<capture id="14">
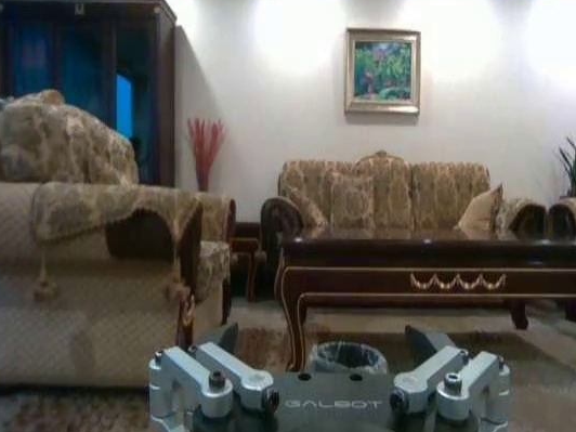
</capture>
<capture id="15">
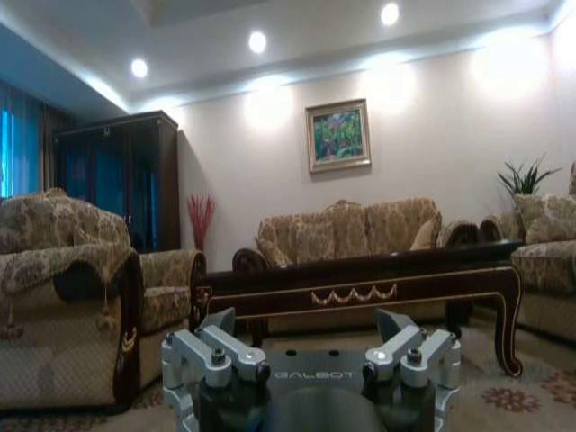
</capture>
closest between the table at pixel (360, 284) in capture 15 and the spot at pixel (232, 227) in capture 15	The table at pixel (360, 284) in capture 15
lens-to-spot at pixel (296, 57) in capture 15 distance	377 cm
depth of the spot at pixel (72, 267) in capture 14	146 cm
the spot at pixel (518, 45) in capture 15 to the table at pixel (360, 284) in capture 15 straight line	352 cm
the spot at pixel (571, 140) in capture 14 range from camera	348 cm
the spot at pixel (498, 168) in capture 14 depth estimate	354 cm
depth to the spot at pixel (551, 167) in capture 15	329 cm
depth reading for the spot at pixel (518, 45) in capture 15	345 cm
